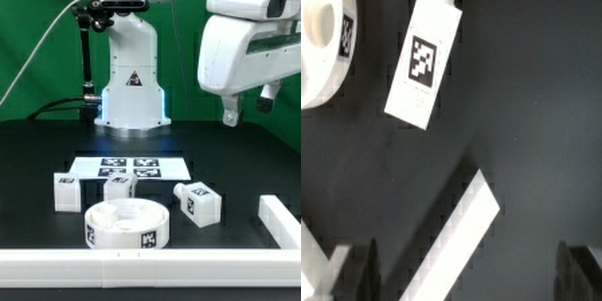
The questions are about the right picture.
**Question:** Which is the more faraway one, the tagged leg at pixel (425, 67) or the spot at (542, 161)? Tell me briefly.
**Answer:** The spot at (542, 161), it's more distant.

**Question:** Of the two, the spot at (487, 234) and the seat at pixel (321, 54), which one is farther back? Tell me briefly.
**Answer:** The spot at (487, 234) is the more distant one.

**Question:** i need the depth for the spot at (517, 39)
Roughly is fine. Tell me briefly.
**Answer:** That's 21 centimetres.

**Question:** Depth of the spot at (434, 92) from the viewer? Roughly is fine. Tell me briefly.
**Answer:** Its depth is about 18 centimetres.

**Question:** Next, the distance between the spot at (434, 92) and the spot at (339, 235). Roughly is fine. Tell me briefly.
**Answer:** Best guess: 13 centimetres.

